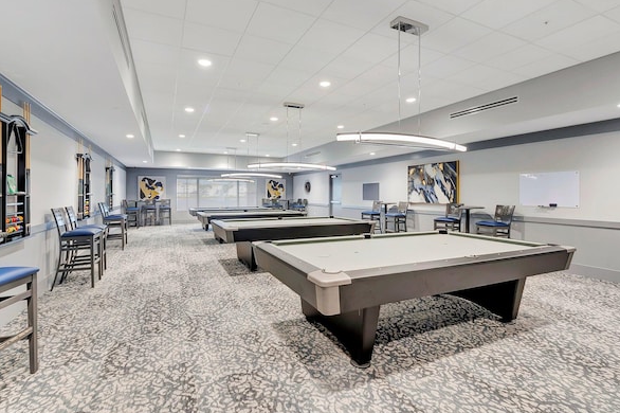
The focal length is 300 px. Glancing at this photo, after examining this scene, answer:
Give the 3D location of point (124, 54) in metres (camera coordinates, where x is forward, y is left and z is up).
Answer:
(3.13, 1.98, 1.62)

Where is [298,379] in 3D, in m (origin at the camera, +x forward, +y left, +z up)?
(2.10, 0.08, -1.20)

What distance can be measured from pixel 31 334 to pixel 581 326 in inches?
185

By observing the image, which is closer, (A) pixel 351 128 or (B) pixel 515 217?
(B) pixel 515 217

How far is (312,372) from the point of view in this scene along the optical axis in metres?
2.19

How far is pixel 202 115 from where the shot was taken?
6.69 meters

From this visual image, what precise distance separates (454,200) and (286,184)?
971 centimetres

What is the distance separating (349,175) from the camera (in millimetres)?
11370

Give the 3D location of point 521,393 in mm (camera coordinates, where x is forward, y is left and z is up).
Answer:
(1993, -1371, -1212)

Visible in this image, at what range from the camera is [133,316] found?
10.3ft

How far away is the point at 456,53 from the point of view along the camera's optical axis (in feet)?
12.1

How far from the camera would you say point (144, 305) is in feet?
11.3

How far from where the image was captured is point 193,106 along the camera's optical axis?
5.95 meters

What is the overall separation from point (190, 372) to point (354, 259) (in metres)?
1.50

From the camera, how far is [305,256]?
2.65 m

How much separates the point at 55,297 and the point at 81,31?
3251 mm

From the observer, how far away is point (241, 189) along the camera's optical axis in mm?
15090

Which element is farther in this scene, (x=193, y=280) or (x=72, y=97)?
(x=193, y=280)

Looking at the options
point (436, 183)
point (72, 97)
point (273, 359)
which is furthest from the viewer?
point (436, 183)

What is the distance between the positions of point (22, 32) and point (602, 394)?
15.3 ft

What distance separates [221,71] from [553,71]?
4710 millimetres

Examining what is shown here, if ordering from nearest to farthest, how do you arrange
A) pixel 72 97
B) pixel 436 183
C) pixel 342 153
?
pixel 72 97 → pixel 436 183 → pixel 342 153

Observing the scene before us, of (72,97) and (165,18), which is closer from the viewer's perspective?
(165,18)
